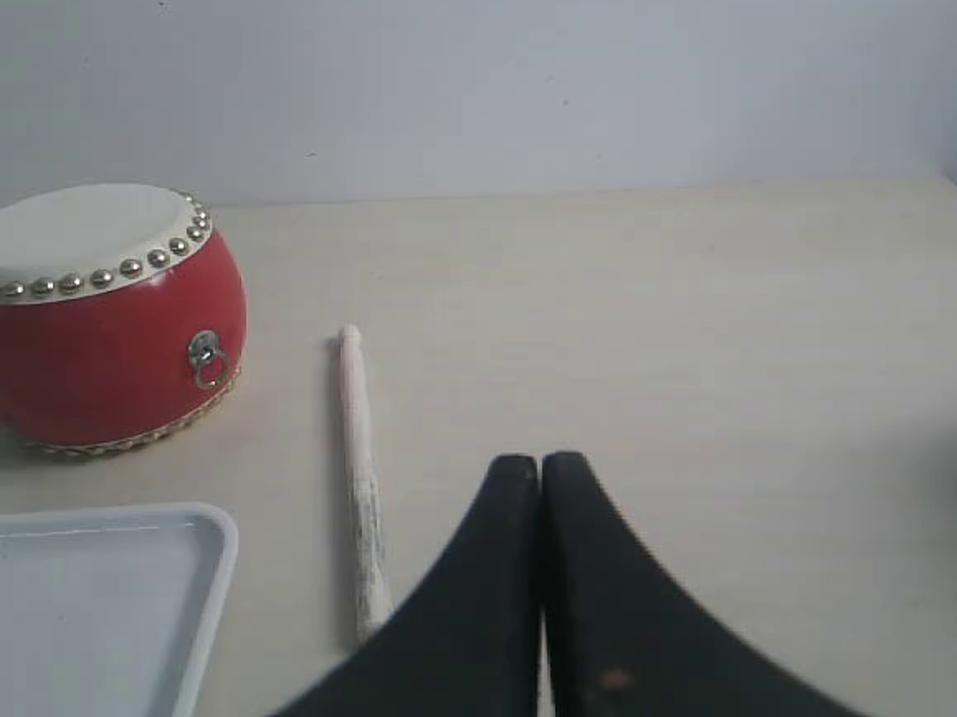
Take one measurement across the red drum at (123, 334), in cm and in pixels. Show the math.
Physical span ≈ 13.9 cm
Edges: (123, 184), (123, 450)
Span in the image = 450 - 184 = 266 px
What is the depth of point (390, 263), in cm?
57.3
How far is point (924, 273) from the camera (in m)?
0.571
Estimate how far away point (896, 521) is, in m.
0.373
